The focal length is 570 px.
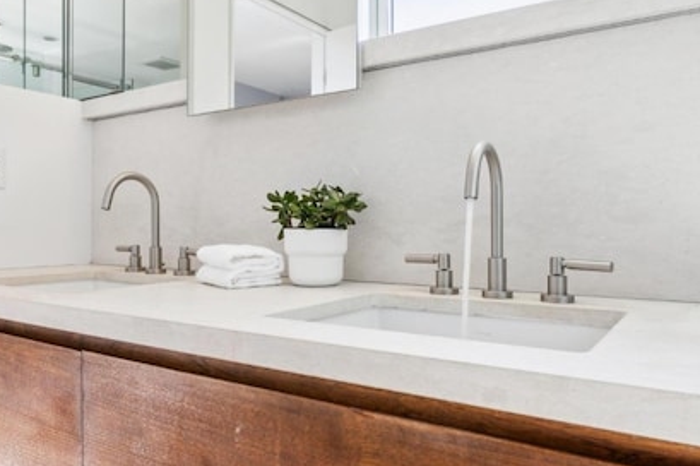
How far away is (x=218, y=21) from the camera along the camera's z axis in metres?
1.57

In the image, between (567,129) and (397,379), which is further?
(567,129)

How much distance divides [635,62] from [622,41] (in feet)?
0.15

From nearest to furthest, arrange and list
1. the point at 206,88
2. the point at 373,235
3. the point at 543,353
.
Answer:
the point at 543,353 < the point at 373,235 < the point at 206,88

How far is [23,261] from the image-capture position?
1726 millimetres

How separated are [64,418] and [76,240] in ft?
3.67

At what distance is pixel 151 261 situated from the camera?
1559 mm

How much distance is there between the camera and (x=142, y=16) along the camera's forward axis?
1822 millimetres

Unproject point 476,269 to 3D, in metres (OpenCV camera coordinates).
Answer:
(0.26, 0.08, 1.17)

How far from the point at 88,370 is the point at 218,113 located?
918mm

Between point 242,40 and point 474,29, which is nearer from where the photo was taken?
point 474,29

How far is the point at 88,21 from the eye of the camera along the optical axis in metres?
1.92

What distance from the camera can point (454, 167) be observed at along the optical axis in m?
1.20

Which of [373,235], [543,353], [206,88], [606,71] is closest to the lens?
[543,353]

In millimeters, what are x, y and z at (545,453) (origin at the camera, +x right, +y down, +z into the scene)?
(167, 188, 488)

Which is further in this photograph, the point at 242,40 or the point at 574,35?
the point at 242,40

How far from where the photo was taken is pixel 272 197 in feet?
4.10

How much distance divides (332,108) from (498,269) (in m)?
0.59

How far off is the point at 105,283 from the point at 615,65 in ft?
4.56

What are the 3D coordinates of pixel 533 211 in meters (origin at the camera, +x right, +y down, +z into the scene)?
(0.36, -0.04, 1.12)

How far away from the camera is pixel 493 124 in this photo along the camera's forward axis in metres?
1.16

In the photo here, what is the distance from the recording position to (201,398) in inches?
28.2

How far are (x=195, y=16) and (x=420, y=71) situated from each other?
2.53 feet
